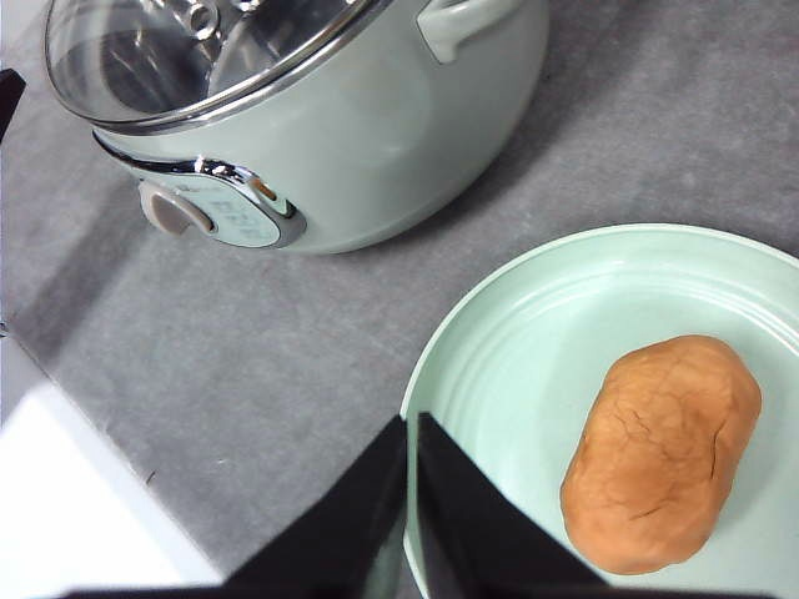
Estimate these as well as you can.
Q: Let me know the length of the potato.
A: 0.09 metres
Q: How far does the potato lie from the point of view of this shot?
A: 0.19 metres
